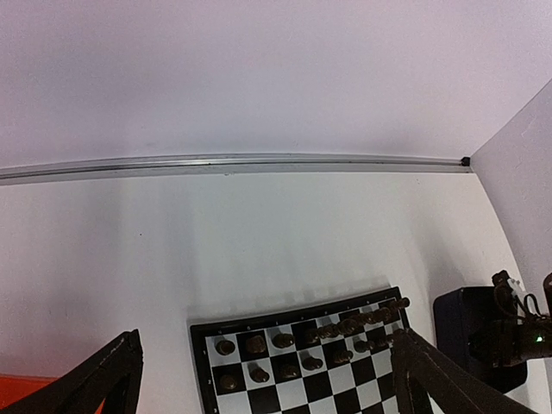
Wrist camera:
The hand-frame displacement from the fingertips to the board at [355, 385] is 4.1 in right, 9.1 in down and 4.2 in forward.
